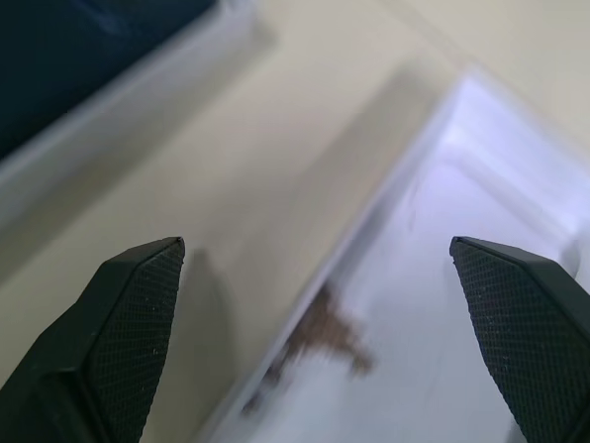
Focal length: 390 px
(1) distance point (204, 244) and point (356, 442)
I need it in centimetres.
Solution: approx 7.1 centimeters
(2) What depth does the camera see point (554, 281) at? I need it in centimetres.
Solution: Approximately 7.2 centimeters.
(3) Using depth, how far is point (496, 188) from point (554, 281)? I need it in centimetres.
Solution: Estimated: 9.4 centimeters.
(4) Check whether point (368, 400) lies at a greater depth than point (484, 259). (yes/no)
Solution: yes
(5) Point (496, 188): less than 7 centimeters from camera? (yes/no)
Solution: no
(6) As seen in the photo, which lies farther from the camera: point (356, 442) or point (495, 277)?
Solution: point (356, 442)
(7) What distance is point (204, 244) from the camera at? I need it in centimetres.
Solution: 11.7 centimeters from the camera.
